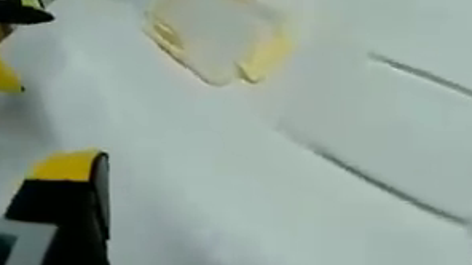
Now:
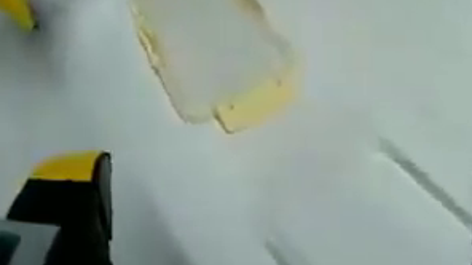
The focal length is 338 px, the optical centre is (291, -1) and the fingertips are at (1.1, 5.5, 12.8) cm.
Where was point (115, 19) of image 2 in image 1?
[133, 38]
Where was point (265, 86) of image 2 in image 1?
[270, 42]
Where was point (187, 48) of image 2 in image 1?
[200, 36]
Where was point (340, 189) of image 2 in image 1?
[351, 92]
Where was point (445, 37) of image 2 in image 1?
out of view
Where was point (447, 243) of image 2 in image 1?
[447, 107]
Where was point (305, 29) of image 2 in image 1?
out of view
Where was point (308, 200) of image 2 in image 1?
[329, 107]
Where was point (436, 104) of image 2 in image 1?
[409, 20]
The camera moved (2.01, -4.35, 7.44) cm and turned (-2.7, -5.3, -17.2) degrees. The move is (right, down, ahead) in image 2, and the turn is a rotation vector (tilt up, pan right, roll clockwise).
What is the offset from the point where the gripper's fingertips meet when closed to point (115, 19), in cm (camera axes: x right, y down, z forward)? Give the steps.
Match in image 1: (133, 38)
Lens distortion: large, but it has little effect on this depth
Corrected for the turn = (133, 38) rotated by (2.7, 5.3, 17.2) degrees = (167, -21)
Shift in x = 167 − 115 = 52 px
Pixels from centre = 167 − 291 = -124 px
Depth = (focal length × move right − pixels from centre × move ahead) / shift = (338 × 2.01 − (-124) × 7.44) / 52 = (679.38 − (-922.56)) / 52 = 1601.94 / 52 = 30.8 cm
Right of the camera ≈ -17.7 cm
Down from the camera ≈ 2.0 cm
Offset = (right, down, depth) − fingertips = (-17.7, 2.0, 30.8) − (1.1, 5.5, 12.8) = (-18.8, -3.5, 18.0) cm
Would the fingertips close on that exact spot? no
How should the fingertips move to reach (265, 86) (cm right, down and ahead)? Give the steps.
Match in image 1: (270, 42)
Lens distortion: small
Corrected for the turn = (270, 42) rotated by (2.7, 5.3, 17.2) degrees = (292, 23)
Shift in y = 23 − 86 = -63 px
Pixels from centre = 23 − (-1) = 24 px
Depth = (focal length × move down − pixels from centre × move ahead) / shift = (338 × (-4.35) − 24 × 7.44) / (-63) = (-1470.3 − 178.56) / (-63) = -1648.86 / (-63) = 26.2 cm
Right of the camera ≈ -2.0 cm
Down from the camera ≈ 6.9 cm
Offset = (right, down, depth) − fingertips = (-2.0, 6.9, 26.2) − (1.1, 5.5, 12.8) = (-3.1, 1.4, 13.4) cm
Would the fingertips close on that exact spot? no
